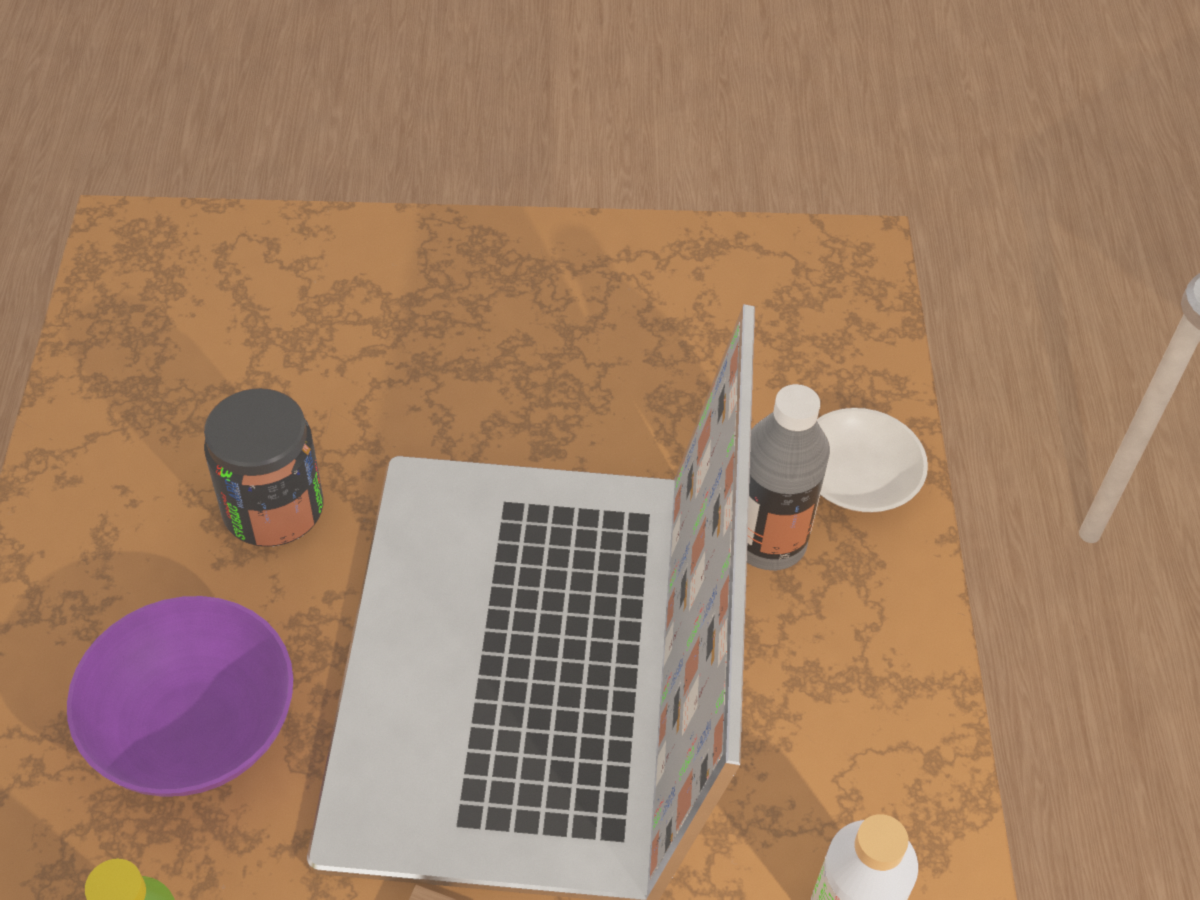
Need depth of the laptop at [546, 669] from the camera. A rough figure will do.

1122 mm

If you measured from the camera, would the bottle at [868, 862] or the jar at [263, 467] be closer?

The bottle

Quick one: depth of the bowl at [180, 696]? A rough figure will do.

1110 mm

